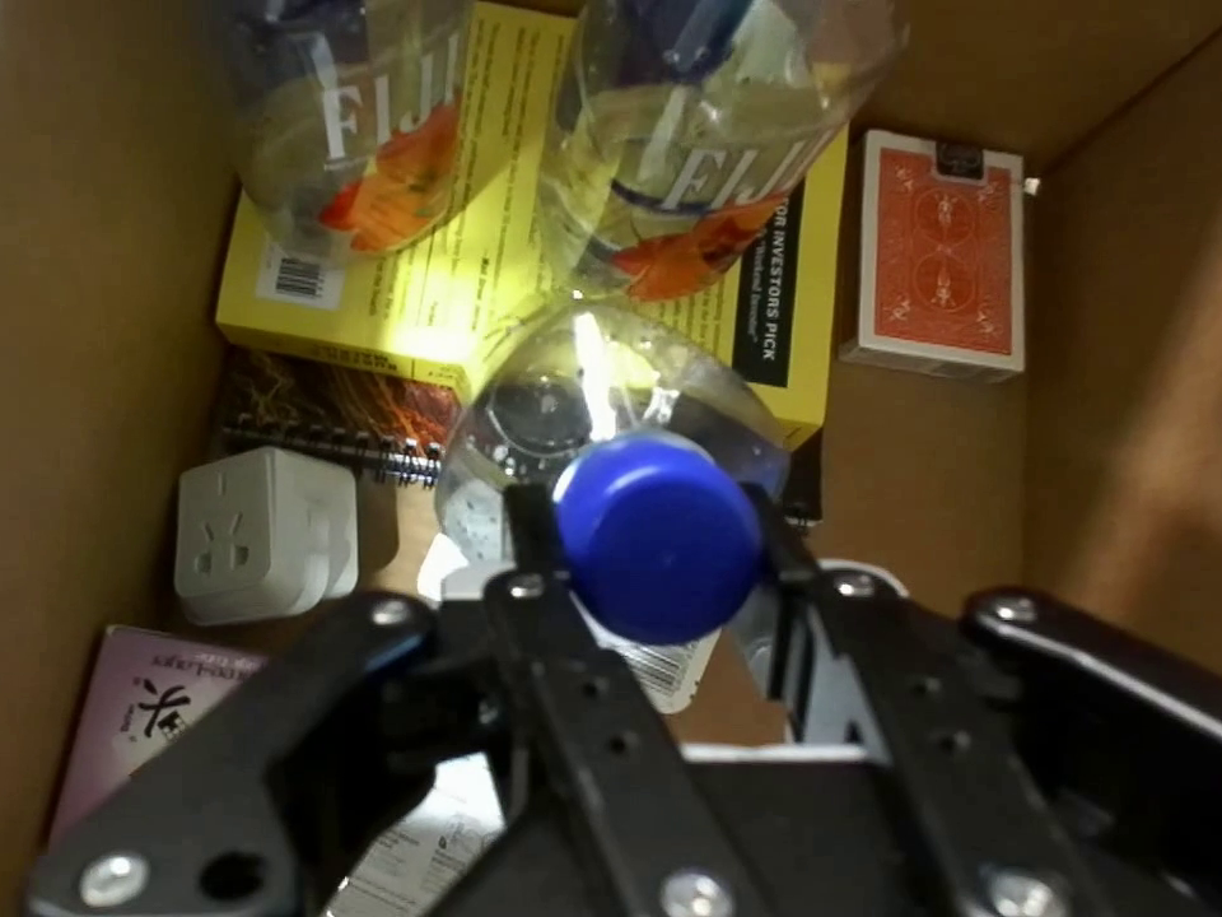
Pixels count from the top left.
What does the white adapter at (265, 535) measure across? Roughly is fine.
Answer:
Around 6 cm.
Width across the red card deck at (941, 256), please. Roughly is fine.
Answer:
Around 6 cm.
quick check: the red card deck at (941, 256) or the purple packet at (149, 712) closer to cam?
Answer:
The purple packet.
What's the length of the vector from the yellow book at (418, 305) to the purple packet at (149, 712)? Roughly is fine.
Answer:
Around 15 cm.
